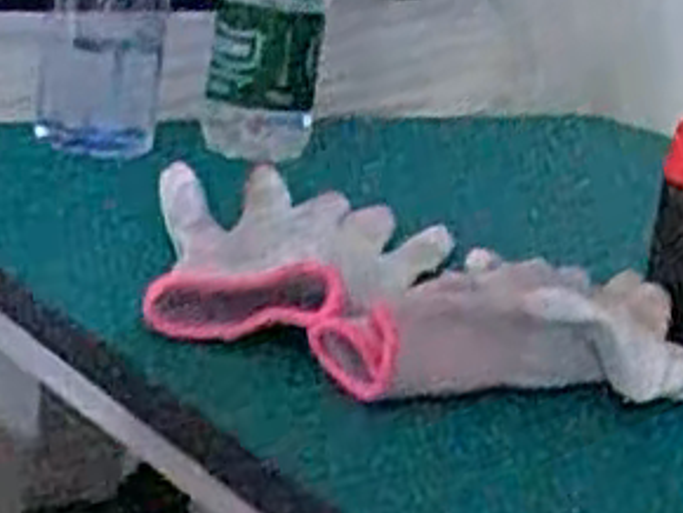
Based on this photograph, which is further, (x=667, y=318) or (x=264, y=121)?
(x=264, y=121)

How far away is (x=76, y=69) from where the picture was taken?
742 mm

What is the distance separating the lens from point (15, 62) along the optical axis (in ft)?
2.440

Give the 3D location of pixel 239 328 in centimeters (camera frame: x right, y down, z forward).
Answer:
(-3.5, 2.4, 47.2)

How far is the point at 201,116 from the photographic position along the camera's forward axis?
2.512 ft

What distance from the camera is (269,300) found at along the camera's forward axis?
1.546 feet

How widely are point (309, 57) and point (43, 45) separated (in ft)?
0.475

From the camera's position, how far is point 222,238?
0.550 meters

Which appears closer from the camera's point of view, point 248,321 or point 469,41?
point 248,321

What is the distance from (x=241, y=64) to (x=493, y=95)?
1.011ft

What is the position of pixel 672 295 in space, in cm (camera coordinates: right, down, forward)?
(11.9, 1.4, 51.7)

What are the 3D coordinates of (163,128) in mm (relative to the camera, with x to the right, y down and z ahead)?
(-97, -70, 756)

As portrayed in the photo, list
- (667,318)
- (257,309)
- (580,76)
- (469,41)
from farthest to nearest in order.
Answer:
(580,76)
(469,41)
(667,318)
(257,309)

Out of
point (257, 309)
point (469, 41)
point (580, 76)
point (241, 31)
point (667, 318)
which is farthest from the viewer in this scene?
point (580, 76)

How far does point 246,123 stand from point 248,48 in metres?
0.044

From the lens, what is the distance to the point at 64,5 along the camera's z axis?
78.1 cm

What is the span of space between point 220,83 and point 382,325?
1.142 ft

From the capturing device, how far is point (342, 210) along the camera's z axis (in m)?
0.618

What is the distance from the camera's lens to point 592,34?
1.233 m

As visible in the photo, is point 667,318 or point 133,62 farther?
point 133,62

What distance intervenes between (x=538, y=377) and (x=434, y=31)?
1.763ft

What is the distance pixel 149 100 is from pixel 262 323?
0.314 m

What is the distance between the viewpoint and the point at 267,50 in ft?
2.420
